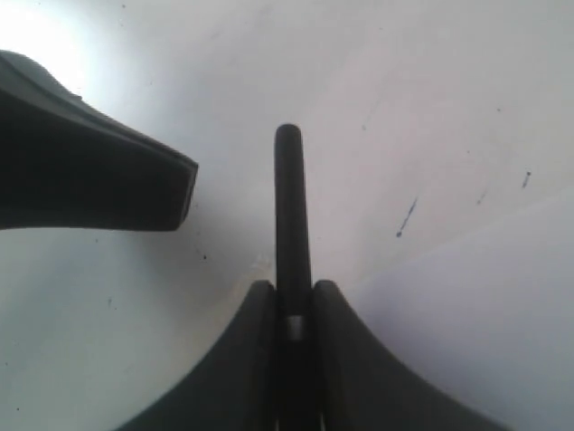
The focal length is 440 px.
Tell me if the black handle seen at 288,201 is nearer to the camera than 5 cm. No.
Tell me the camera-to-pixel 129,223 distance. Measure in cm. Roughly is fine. 13 cm.
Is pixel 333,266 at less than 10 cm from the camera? No.
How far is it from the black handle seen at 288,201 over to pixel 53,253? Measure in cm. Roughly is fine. 14 cm.
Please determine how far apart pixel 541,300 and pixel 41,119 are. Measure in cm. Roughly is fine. 14 cm.
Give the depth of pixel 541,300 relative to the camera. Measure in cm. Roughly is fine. 13 cm.
